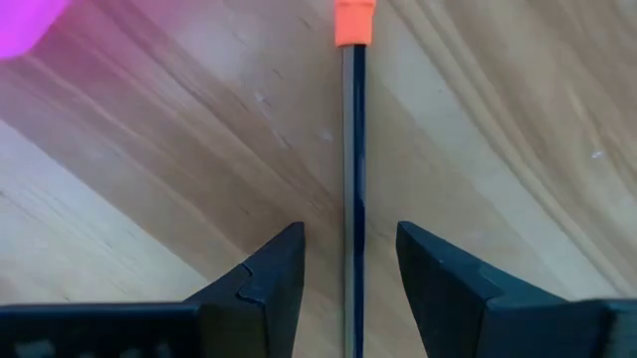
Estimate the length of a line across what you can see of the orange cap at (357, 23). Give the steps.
True span ~ 1.1 cm
Endpoints: (335, 23), (371, 23)
Apparent span = 371 - 335 = 36 px
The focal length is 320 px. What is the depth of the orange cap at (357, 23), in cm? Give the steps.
Distance = focal length * true span / apparent span = 320 * 1.1 / 36 = 9.8 cm
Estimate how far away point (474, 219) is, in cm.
11.6
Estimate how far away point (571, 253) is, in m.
0.123
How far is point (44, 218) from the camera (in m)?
0.104
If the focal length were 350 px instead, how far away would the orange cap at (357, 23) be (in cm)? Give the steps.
Distance = focal length * true span / apparent span = 350 * 1.1 / 36 = 10.7 cm
